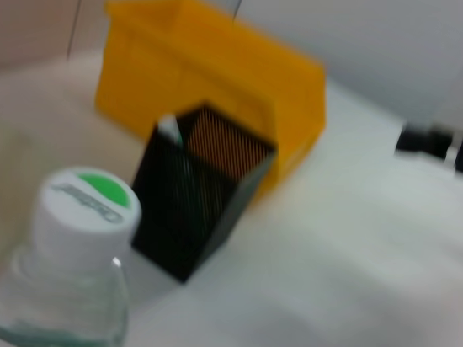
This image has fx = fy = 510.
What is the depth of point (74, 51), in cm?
60.9
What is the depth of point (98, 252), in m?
0.16
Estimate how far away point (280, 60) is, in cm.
54.6
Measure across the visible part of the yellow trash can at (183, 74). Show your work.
Real span ~ 23.7 cm
Endpoints: (110, 34), (311, 145)
Span in pixels = sqrt((311 - 110)**2 + (145 - 34)**2) = 230 px
